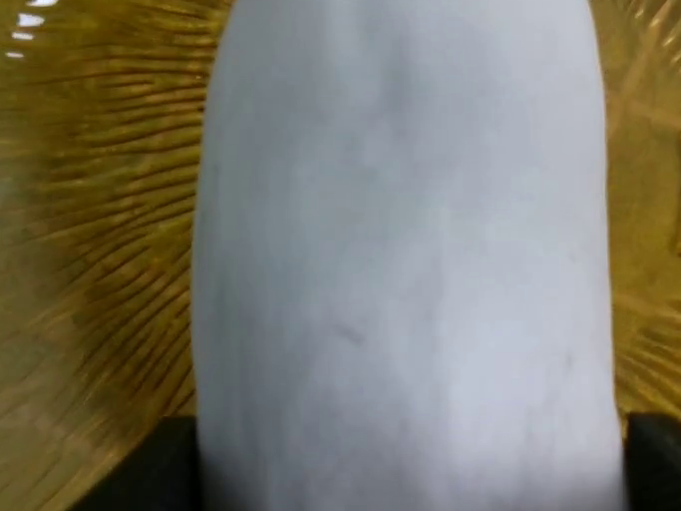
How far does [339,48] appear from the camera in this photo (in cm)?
9.4

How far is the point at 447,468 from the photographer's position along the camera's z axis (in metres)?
0.090

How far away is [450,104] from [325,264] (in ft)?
0.069

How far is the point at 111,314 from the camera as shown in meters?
0.210

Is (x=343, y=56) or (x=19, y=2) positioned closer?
(x=343, y=56)

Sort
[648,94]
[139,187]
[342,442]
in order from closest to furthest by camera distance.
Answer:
[342,442]
[648,94]
[139,187]

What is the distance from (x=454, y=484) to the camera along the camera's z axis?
0.090 m

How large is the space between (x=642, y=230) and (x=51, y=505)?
0.136 m

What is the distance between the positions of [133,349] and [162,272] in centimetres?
1.9

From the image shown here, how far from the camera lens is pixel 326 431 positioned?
92 mm

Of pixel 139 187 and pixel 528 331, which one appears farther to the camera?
pixel 139 187

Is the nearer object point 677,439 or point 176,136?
point 677,439

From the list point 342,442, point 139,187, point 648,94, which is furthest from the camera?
point 139,187

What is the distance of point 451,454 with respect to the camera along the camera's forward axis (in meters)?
0.090

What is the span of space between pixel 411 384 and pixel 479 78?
3.3cm

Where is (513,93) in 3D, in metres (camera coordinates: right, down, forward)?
(0.018, -0.017, 0.095)

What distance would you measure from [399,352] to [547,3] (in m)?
0.042

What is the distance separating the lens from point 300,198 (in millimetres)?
94

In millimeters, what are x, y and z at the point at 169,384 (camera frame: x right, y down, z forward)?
(-38, 29, 206)

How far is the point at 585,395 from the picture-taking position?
9.7cm

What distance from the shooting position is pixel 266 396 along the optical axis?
95 millimetres

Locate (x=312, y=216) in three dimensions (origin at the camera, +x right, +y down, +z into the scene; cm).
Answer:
(-0.3, -0.4, 9.3)

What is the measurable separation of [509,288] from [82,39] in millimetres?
158
